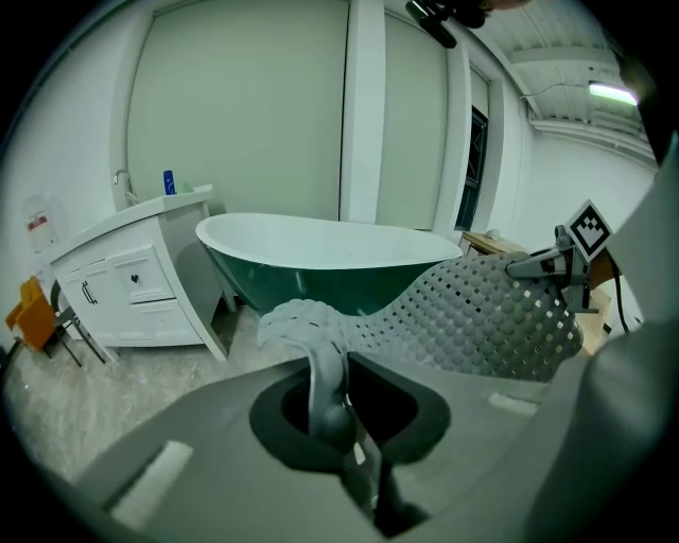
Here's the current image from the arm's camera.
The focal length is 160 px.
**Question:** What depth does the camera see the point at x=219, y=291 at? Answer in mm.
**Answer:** about 965 millimetres

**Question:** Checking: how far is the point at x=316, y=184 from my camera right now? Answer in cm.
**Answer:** about 97.2 centimetres

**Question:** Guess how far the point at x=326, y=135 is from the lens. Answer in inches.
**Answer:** about 32.7 inches

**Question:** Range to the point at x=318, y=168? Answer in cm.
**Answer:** about 92.6 centimetres

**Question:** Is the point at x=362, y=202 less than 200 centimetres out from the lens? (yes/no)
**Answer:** yes

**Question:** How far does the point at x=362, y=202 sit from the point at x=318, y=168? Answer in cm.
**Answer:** about 36.2 centimetres

